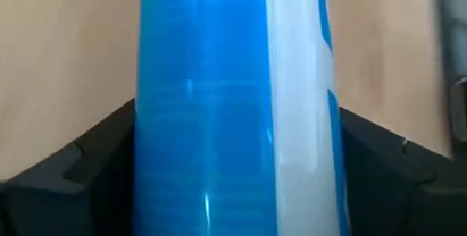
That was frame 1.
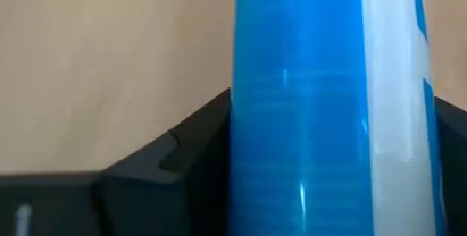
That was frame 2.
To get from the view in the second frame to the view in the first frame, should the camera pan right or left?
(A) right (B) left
(A)
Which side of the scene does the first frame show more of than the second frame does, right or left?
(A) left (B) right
(B)
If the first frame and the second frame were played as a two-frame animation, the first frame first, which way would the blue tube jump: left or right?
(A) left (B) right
(B)
